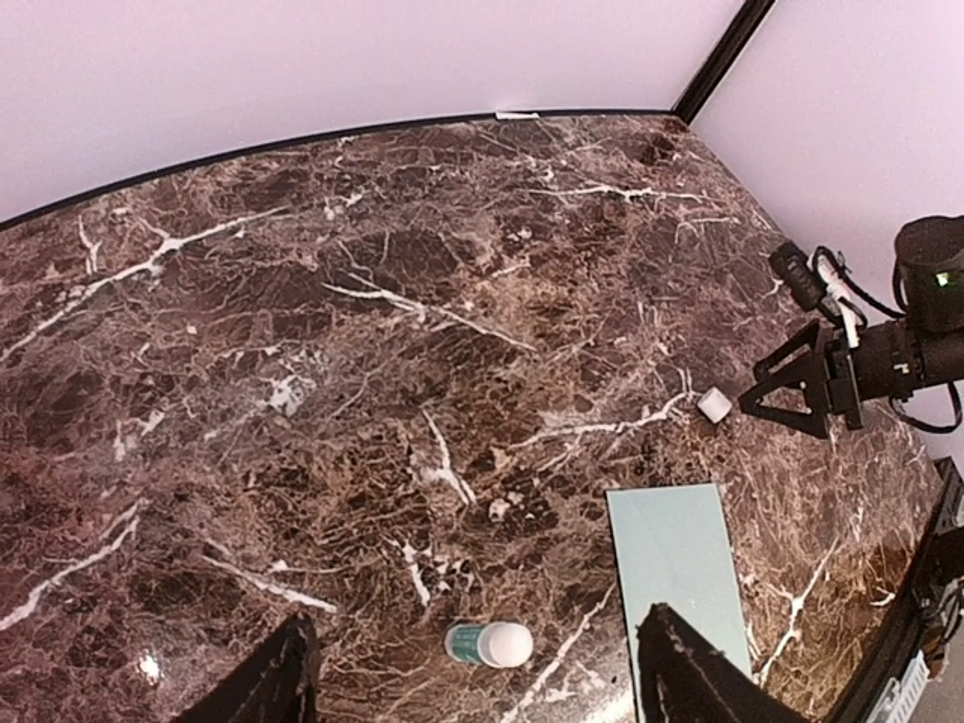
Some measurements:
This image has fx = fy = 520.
Prompt: Is the pointing axis of your fingers within 2 inches of the teal-and-white glue stick?
Response: no

Prompt: How much does the wrist need to advance for the fingertips to be even with the small white cylinder at (714, 405) (inches)? Roughly is fine. Leave out the unit.
Response: 12

Prompt: Whether the small white cylinder at (714, 405) is to the gripper's right.
Response: yes

Prompt: Along the approach direction, how far is the teal-and-white glue stick past the fingertips (inches)? Roughly is fine. Leave out the unit.
Response: 3

